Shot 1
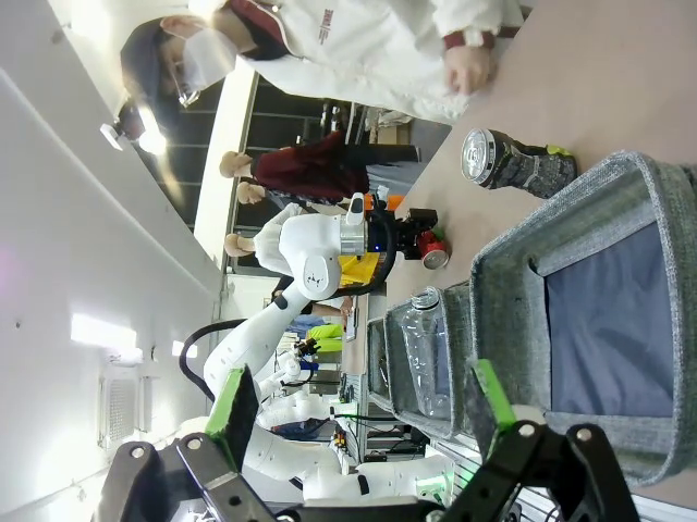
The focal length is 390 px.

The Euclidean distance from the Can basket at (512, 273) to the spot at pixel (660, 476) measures 0.32 m.
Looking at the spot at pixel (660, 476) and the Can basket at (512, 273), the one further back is the Can basket at (512, 273).
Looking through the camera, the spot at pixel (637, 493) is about 0.24 m away.
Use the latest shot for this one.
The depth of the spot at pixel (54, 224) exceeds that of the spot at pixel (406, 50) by 1.23 m.
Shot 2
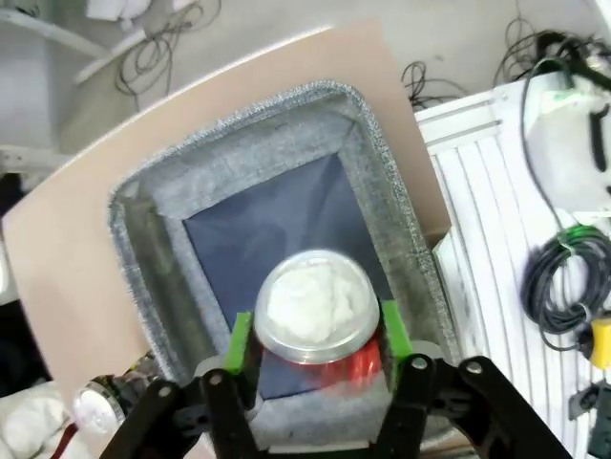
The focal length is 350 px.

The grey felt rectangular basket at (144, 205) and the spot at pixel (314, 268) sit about 0.22 m from each other.
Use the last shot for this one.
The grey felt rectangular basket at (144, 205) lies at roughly 0.29 m from the camera.
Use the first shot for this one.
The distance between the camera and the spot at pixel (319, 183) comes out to 2.28 m.
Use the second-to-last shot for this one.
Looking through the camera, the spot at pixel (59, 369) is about 1.84 m away.
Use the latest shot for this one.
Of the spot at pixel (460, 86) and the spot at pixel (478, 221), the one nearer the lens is the spot at pixel (478, 221).
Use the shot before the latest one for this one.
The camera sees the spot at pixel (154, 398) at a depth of 3.21 m.
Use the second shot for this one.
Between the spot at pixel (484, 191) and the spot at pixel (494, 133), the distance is 0.08 m.
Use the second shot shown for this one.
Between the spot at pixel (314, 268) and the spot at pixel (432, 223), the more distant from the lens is the spot at pixel (432, 223).
